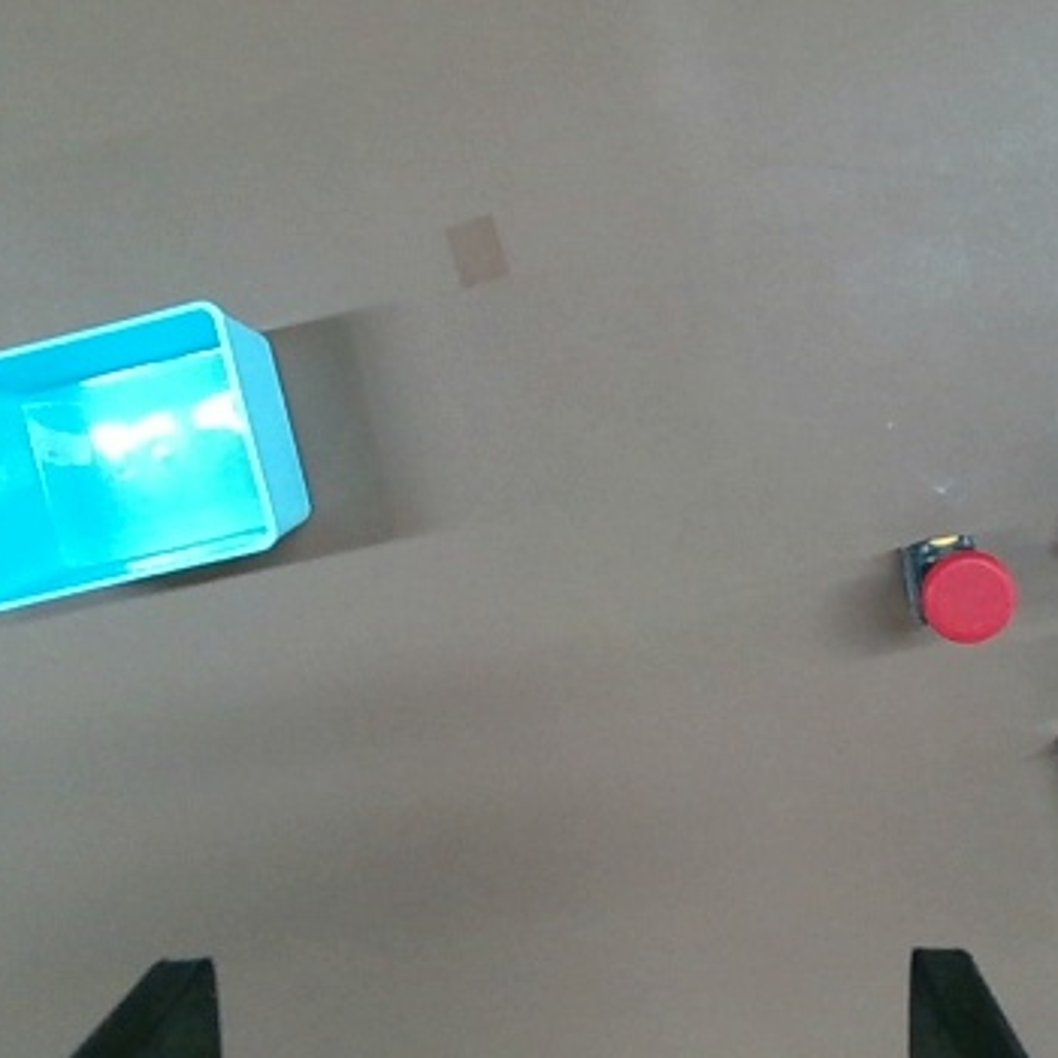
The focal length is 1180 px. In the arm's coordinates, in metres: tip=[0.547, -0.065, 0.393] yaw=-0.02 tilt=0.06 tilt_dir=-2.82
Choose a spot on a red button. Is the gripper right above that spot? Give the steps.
Red button: pixel (968, 600)
Where the gripper would land: (674, 576)
Error right in the image ≈ 0.125 m
Error up in the image ≈ 0.000 m
Image right, in the arm's axes = (cos(yaw), sin(yaw)) = (cos(-0.02), sin(-0.02)) = (1.000, -0.020)
Image up, in the arm's axes = (-sin(yaw), cos(yaw)) = (0.020, 1.000)
Move = error right × image right + error up × image up = 0.125 × (1.000, -0.020) + 0.000 × (0.020, 1.000) = (0.125, -0.003) m
New position = tip + move = (0.547, -0.065) + (0.125, -0.003) = (0.672, -0.068) m
Distance to move = √(0.125² + (-0.003)²) = 0.125 m
Lined up (within 0.02 m)? 0.125 ≥ 0.02, so no
